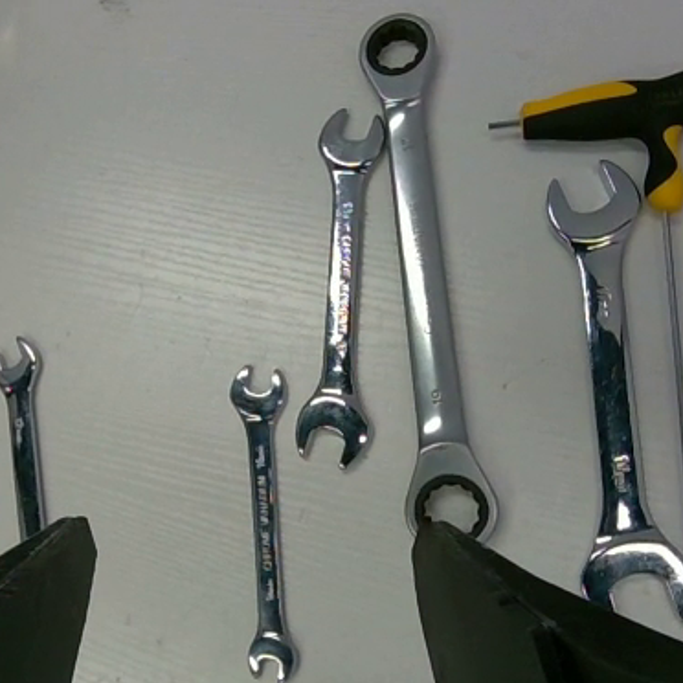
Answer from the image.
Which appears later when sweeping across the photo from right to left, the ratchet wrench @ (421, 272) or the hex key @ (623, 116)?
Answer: The ratchet wrench
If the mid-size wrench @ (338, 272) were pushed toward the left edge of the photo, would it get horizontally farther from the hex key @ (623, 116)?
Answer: Yes
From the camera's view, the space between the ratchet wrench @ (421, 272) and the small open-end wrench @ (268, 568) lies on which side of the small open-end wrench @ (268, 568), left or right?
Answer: Right
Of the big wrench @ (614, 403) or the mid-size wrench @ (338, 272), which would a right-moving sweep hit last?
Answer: The big wrench
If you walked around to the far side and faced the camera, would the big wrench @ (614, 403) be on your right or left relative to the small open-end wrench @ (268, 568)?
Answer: Left
